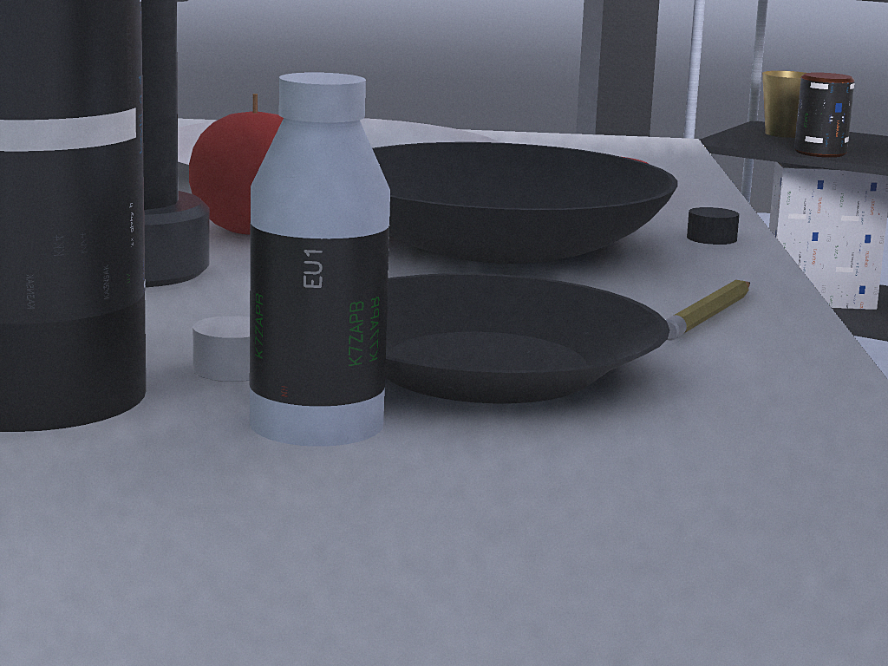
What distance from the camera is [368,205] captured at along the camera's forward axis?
1.905 ft

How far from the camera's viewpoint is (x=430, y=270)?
2.785 ft

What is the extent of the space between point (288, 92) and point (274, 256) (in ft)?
0.185

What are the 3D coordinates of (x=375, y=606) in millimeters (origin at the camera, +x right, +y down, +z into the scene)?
(-19, 77, 475)

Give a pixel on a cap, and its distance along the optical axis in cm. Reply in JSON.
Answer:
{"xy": [713, 225], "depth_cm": 92.6}

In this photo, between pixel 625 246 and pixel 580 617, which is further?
pixel 625 246

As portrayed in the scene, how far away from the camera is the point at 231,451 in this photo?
0.590 m

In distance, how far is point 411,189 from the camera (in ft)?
3.134

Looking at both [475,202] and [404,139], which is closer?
[475,202]

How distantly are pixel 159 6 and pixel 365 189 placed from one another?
0.244 m

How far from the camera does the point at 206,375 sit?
26.21 inches

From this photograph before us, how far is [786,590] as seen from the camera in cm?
49.6

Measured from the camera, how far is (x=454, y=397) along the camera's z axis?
650mm

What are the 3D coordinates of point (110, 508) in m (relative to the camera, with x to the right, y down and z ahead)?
(-0.106, 0.056, 0.536)

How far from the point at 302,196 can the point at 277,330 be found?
0.162 feet

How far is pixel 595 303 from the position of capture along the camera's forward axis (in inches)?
28.73

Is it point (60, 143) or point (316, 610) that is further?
point (60, 143)

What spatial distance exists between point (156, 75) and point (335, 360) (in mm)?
252

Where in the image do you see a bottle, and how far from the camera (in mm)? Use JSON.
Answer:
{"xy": [318, 270], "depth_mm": 579}
